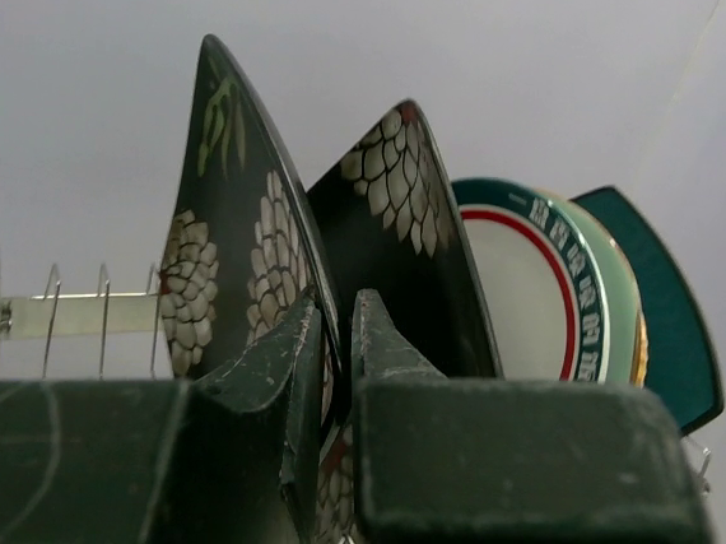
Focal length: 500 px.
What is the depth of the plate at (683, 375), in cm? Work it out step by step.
True size: about 16.3 cm
Opposite edges: (610, 186), (703, 425)
Size in the image = sqrt((703 - 610)^2 + (425 - 186)^2) = 256 px
Distance = focal length * true size / size in the image = 500 * 16.3 / 256 = 31.8 cm
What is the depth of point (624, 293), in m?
0.238
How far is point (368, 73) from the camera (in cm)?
45.4
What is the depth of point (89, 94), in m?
0.347
